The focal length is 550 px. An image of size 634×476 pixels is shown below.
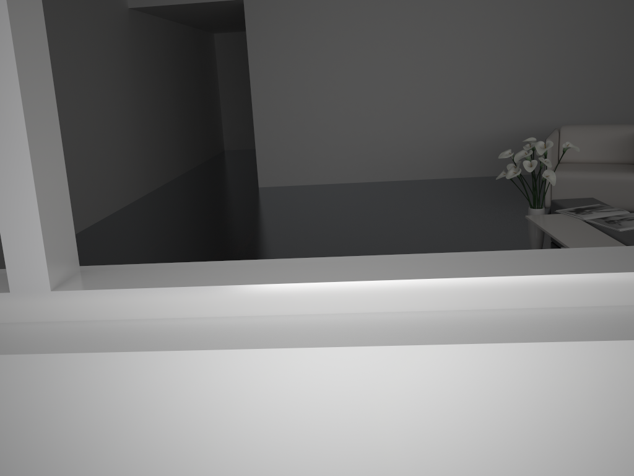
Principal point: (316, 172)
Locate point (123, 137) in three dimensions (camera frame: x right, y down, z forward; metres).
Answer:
(-2.21, -0.40, 6.23)

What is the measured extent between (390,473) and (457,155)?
548cm

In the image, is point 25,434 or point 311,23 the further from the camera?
point 311,23

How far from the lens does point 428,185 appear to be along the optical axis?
6.31 metres

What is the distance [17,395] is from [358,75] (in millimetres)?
5504

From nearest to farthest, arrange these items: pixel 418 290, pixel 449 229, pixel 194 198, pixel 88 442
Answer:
pixel 418 290
pixel 88 442
pixel 449 229
pixel 194 198

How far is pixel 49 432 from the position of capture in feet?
4.71

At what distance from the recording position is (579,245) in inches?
116

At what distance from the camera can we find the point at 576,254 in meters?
1.03

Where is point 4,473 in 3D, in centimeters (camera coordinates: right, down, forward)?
(-84, 81, 147)

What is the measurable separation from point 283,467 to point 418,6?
572 centimetres

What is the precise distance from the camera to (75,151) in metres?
5.16

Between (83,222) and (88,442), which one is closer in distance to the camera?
(88,442)

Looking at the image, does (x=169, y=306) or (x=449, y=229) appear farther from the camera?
(x=449, y=229)

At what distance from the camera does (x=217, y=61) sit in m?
10.6

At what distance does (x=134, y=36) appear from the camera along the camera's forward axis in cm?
669

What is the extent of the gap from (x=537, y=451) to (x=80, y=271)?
45.6 inches

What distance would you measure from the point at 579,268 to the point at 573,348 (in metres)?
0.43

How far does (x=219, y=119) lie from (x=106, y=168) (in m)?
4.90

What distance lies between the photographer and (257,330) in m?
0.94

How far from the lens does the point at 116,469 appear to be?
4.72ft

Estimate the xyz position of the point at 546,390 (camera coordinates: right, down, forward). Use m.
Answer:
(0.55, 0.52, 1.31)

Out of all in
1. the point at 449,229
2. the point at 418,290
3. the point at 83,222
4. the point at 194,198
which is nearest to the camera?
the point at 418,290
